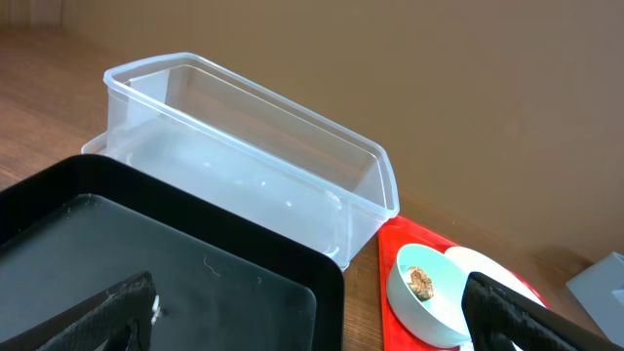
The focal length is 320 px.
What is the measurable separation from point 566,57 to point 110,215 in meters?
0.66

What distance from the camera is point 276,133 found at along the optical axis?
470 millimetres

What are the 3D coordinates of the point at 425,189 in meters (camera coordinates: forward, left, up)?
(0.639, -0.228, -0.026)

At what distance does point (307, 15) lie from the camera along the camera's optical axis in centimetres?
52.0

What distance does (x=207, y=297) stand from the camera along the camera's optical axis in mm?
264

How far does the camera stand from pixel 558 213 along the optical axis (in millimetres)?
622

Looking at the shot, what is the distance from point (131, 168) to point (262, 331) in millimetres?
187

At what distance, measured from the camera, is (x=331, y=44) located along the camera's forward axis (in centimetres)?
53.6

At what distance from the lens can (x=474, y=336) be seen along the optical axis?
90mm

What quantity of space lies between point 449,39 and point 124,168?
498 millimetres

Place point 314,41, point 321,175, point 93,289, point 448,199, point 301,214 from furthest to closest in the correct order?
point 448,199 → point 314,41 → point 321,175 → point 301,214 → point 93,289

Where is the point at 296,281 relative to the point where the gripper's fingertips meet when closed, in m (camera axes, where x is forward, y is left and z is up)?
(0.222, 0.015, -0.071)

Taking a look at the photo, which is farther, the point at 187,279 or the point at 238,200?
the point at 238,200

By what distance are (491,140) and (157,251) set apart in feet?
1.86

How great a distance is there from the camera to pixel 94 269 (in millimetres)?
240

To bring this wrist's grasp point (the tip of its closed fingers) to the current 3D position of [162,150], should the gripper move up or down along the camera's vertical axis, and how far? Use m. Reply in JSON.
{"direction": "up", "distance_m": 0.059}

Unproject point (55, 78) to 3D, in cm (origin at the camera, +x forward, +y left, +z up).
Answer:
(43.3, 35.7, 13.6)

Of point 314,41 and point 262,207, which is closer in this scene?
point 262,207

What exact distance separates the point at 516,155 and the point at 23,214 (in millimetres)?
692

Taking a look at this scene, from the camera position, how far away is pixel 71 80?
0.45 metres

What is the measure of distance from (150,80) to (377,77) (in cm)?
36.0

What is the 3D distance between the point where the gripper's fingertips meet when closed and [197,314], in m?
0.19

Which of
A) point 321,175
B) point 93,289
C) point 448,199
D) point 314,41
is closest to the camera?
point 93,289

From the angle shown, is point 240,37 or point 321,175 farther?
point 240,37

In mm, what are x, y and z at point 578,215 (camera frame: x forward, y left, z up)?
(619, -527, -78)

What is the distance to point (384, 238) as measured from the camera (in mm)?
458

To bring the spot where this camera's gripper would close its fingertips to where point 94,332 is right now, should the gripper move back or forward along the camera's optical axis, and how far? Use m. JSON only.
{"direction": "back", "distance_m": 0.026}
